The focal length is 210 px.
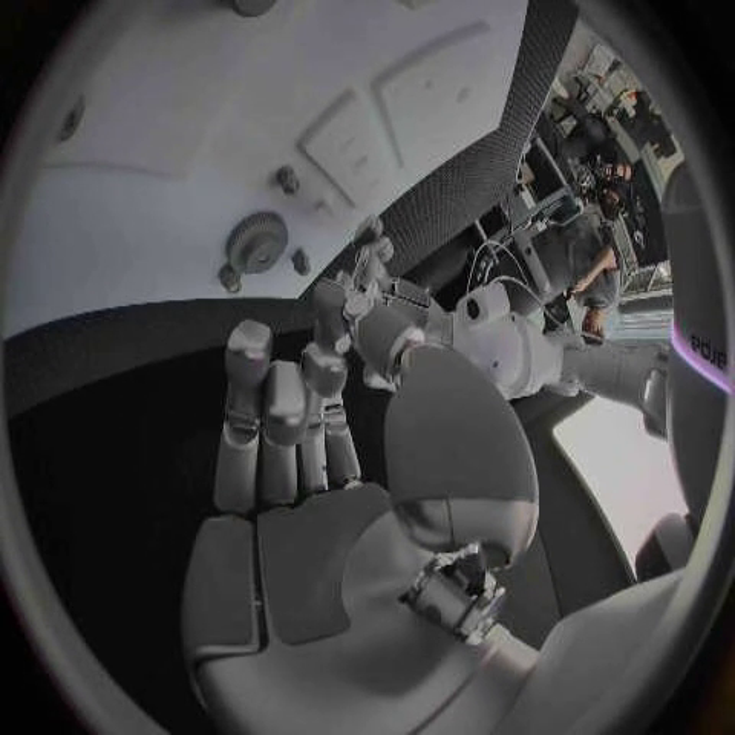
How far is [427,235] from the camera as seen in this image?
451 millimetres

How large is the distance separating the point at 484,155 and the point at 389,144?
0.208 metres

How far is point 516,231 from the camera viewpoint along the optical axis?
0.889m

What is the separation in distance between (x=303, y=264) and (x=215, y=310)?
0.122 meters

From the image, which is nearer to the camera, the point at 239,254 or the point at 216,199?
the point at 216,199

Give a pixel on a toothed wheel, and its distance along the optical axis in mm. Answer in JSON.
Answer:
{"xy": [256, 241], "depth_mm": 153}

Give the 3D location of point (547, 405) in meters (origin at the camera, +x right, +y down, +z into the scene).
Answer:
(2.482, 0.415, 2.082)

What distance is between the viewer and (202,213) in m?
0.109

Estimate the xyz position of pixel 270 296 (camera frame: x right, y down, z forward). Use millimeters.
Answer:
(-135, -83, 283)

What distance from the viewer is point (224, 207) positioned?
0.390 feet

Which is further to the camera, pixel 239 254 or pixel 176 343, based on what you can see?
pixel 176 343

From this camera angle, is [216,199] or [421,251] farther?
[421,251]

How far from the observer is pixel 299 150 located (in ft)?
0.388

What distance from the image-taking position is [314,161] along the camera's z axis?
0.130 m

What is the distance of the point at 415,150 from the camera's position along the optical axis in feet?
0.578

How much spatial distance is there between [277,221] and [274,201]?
0.049ft

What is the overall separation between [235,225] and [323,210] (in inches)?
3.77

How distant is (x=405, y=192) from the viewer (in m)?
0.245
